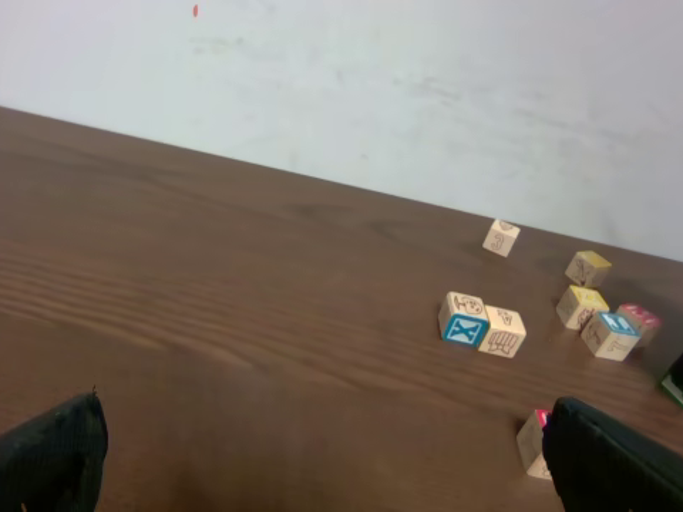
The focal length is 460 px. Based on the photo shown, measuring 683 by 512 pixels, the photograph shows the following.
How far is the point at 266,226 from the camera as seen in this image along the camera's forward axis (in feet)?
1.576

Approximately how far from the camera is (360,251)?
0.481 metres

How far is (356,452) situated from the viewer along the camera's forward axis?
281 mm

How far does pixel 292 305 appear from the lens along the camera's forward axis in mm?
385

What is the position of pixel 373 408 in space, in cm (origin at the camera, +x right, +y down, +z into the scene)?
(2.1, 10.3, 31.3)

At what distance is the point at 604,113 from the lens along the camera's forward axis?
55.5 cm

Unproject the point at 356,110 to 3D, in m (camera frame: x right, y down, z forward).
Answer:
(0.018, -0.178, 0.564)

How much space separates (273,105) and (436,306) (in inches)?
12.49

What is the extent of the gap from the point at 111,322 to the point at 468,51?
46.2 cm

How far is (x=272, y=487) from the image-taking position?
25.0cm

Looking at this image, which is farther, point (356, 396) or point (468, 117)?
point (468, 117)

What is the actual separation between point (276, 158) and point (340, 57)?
14.8cm

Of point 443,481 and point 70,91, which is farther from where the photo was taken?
point 70,91

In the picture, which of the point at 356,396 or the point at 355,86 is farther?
the point at 355,86

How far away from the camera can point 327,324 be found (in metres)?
0.374

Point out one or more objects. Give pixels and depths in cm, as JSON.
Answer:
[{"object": "pale wall", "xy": [438, 86], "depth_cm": 54.6}]

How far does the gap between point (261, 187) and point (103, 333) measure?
0.940 ft

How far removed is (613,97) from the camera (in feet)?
1.794
